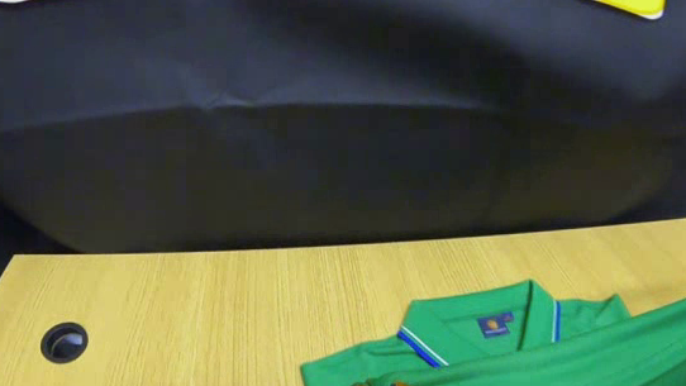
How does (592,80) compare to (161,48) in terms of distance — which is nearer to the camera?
(161,48)

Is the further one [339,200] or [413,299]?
[339,200]

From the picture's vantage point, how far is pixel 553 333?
1.067ft

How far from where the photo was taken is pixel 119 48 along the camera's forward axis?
298 millimetres

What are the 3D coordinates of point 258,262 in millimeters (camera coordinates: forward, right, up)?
(420, -91, -83)

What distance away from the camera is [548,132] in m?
0.40

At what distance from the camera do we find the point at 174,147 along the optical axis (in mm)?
360

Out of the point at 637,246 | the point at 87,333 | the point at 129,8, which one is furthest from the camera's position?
the point at 637,246

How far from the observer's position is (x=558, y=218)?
492mm

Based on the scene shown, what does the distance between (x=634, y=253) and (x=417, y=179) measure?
348mm

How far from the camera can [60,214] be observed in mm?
374

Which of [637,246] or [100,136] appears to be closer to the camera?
[100,136]

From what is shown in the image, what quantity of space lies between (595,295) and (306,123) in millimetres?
377

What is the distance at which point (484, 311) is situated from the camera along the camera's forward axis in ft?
1.17

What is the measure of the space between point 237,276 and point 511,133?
33.4 cm

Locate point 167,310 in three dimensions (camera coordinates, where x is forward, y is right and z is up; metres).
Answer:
(0.349, -0.172, -0.123)

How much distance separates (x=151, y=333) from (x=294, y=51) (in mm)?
310

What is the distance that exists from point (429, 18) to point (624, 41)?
0.23 meters

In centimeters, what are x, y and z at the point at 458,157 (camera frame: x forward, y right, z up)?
(40.9, 12.0, 4.4)

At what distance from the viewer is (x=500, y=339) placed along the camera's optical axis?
0.33m

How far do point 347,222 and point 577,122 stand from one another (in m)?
0.29

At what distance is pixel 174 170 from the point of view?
374mm

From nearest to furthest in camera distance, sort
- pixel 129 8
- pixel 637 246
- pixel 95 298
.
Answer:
1. pixel 129 8
2. pixel 95 298
3. pixel 637 246
